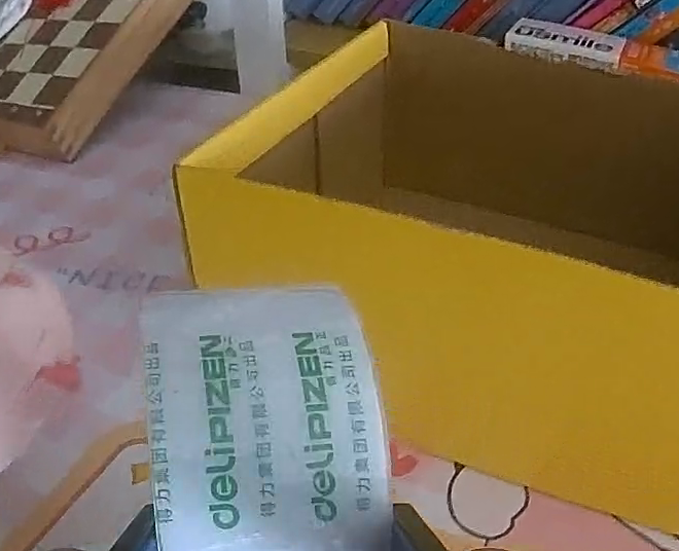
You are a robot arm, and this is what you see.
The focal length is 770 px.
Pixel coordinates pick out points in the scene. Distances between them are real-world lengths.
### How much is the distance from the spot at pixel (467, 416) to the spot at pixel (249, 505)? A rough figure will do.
About 20 centimeters.

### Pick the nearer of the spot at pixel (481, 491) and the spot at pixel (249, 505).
The spot at pixel (249, 505).

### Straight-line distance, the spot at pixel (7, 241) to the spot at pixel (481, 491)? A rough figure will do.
About 35 centimeters.

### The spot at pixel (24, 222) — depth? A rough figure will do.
About 50 centimeters.

